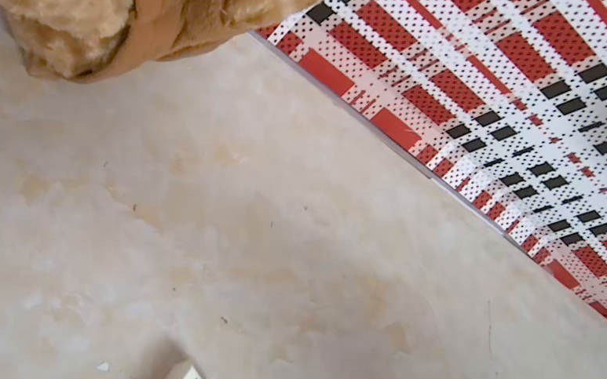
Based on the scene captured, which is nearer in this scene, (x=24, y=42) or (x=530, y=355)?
(x=24, y=42)

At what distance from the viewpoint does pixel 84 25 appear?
259 mm

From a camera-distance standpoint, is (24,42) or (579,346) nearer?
(24,42)

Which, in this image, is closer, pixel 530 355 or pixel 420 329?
pixel 420 329

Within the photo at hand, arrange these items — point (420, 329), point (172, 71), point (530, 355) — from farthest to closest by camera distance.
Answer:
point (530, 355) → point (420, 329) → point (172, 71)

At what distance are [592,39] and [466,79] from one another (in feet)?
0.345

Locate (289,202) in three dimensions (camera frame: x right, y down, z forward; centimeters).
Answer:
(-1.7, 1.2, 47.1)

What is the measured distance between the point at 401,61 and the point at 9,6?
45.0cm

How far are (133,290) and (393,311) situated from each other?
279mm

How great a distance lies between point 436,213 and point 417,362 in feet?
0.602

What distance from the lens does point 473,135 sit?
2.234ft

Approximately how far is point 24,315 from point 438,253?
46.3 centimetres

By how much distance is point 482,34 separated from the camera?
56.5cm

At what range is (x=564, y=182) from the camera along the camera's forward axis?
734mm

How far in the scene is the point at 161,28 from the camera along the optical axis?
311 mm

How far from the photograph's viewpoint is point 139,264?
1.109ft

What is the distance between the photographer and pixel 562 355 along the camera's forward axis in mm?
766

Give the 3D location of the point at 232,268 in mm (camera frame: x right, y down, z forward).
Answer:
(-57, 57, 398)

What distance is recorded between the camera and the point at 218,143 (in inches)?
17.01

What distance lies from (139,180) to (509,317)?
0.502m

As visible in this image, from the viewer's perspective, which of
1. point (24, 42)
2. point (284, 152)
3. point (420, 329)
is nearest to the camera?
point (24, 42)

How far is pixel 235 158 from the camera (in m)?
0.441

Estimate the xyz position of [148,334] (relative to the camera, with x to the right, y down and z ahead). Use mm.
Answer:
(-101, 88, 325)
